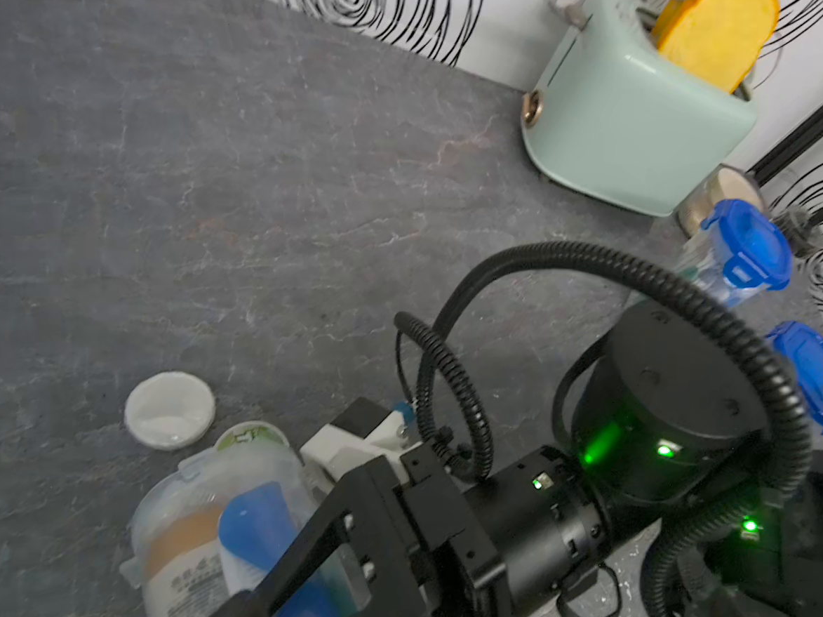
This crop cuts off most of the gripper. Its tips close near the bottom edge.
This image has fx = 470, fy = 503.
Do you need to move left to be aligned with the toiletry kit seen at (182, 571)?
Yes
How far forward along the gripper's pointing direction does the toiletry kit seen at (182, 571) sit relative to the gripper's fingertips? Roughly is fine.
Approximately 3 inches
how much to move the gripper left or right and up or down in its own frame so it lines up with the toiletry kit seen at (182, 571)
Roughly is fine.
5 inches to the left, then 3 inches down
